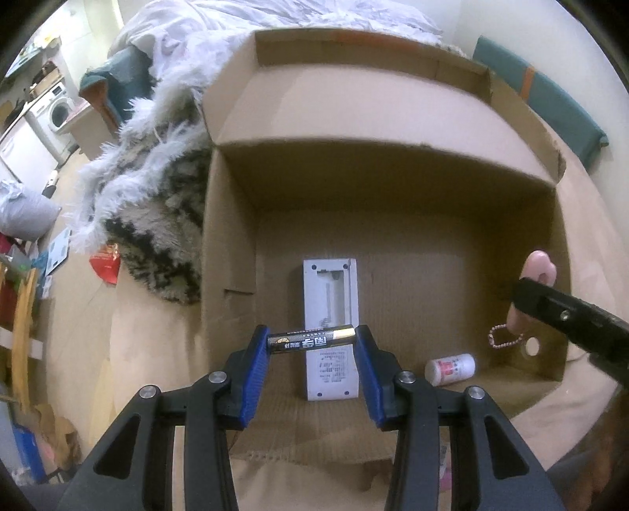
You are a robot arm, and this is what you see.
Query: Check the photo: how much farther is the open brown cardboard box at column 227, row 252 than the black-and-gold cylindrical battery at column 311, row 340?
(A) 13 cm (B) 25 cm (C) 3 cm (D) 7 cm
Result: (C) 3 cm
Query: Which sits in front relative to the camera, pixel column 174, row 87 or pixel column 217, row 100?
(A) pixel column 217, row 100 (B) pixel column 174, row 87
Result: (A) pixel column 217, row 100
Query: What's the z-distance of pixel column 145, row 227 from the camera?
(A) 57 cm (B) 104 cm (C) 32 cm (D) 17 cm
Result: (D) 17 cm
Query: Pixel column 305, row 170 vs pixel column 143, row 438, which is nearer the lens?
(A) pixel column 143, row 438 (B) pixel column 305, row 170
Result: (A) pixel column 143, row 438
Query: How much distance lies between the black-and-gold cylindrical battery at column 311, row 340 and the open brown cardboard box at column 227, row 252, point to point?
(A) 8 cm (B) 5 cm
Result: (A) 8 cm
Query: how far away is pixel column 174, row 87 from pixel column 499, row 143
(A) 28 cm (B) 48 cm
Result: (A) 28 cm
